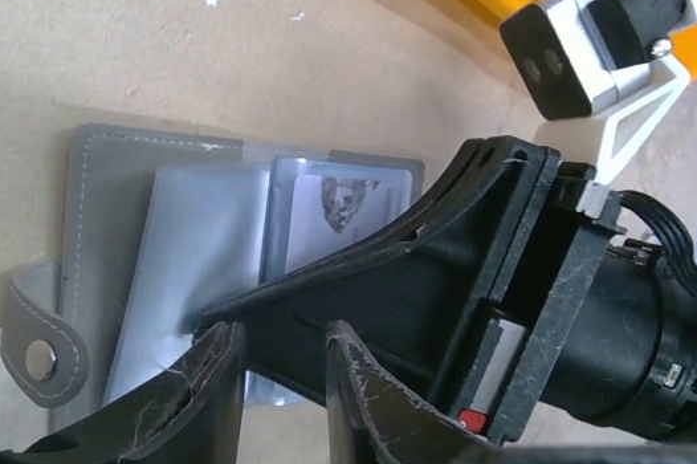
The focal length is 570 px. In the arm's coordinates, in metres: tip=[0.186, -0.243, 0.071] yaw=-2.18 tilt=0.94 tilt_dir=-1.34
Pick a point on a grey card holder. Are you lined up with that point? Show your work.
Grey card holder: pixel (68, 293)
Where the gripper would land if lowered vertically: (166, 287)
Gap right in the image ≈ -0.032 m
Gap up in the image ≈ 0.003 m
Image right, in the arm's axes = (cos(yaw), sin(yaw)) = (cos(-2.18), sin(-2.18)) = (-0.572, -0.820)
Image up, in the arm's axes = (-sin(yaw), cos(yaw)) = (0.820, -0.572)
Move = gap right × image right + gap up × image up = -0.032 × (-0.572, -0.820) + 0.003 × (0.820, -0.572) = (0.021, 0.025) m
Target = tip + move = (0.186, -0.243) + (0.021, 0.025) = (0.207, -0.218) m
Distance to move = √(0.021² + 0.025²) = 0.033 m
Lined up (within 0.02 m)? 0.033 ≥ 0.02, so no
